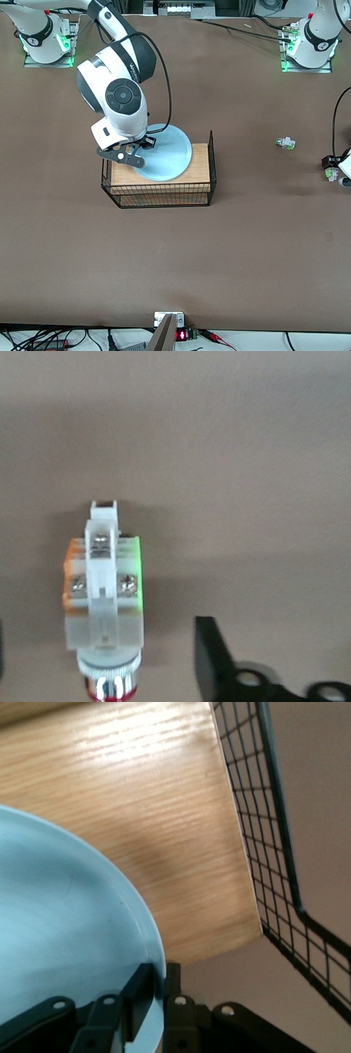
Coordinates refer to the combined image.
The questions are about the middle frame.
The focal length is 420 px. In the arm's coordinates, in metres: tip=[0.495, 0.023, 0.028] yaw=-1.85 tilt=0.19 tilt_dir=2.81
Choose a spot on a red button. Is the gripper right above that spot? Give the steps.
Red button: at (107, 591)
Spot straight below the gripper: (98, 635)
Gap right in the picture ~ 0.004 m
Gap up in the picture ~ 0.022 m
Picture right, in the arm's axes = (cos(yaw), sin(yaw)) = (cos(-1.85), sin(-1.85)) = (-0.276, -0.961)
Picture up, in the arm's axes = (-sin(yaw), cos(yaw)) = (0.961, -0.276)
Move = gap right * picture right + gap up * picture up = 0.004 * (-0.276, -0.961) + 0.022 * (0.961, -0.276) = (0.020, -0.010) m
Goal = tip + move = (0.495, 0.023) + (0.020, -0.010) = (0.515, 0.013) m
Distance to move = sqrt(0.020**2 + (-0.010)**2) = 0.022 m
Lined up (within 0.02 m)? 0.022 >= 0.02, so no
